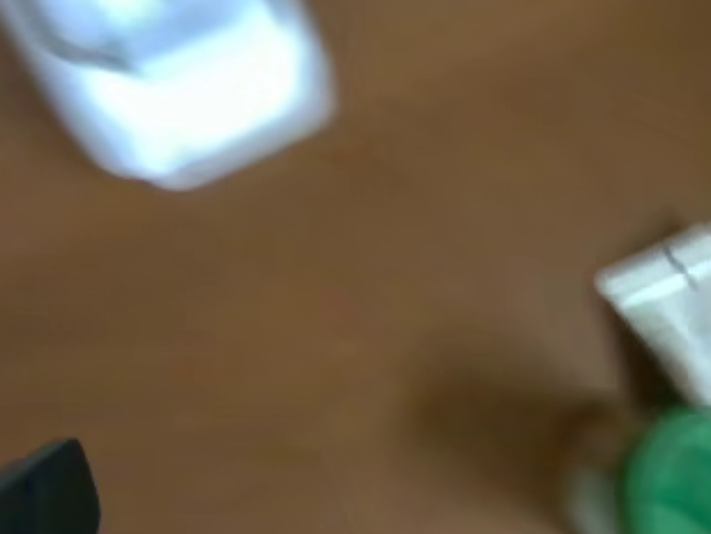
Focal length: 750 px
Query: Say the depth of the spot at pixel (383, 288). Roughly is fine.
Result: About 0.36 meters
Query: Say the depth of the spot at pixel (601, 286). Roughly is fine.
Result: About 0.37 meters
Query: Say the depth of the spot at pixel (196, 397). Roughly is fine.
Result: About 0.35 meters
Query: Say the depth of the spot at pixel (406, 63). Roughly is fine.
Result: About 0.39 meters
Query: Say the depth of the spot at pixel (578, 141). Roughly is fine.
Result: About 0.38 meters
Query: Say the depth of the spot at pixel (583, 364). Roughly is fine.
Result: About 0.36 meters
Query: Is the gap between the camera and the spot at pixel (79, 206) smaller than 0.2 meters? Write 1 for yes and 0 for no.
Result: 0
